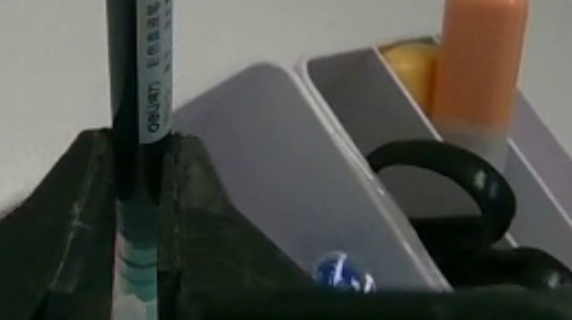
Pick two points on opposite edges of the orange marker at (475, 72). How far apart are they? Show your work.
True size ≈ 2.3 cm
Opposite edges: (438, 67), (517, 79)
Size in the image = sqrt((517 - 438)^2 + (79 - 67)^2) = 80 px
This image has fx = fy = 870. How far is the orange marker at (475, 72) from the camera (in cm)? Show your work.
Depth = focal length * true size / size in the image = 870 * 2.3 / 80 = 25.0 cm
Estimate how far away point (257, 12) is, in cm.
40.4
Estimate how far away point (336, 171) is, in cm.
21.3
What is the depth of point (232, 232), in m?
0.099
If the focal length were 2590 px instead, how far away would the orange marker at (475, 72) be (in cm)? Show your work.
Depth = focal length * true size / size in the image = 2590 * 2.3 / 80 = 74.5 cm
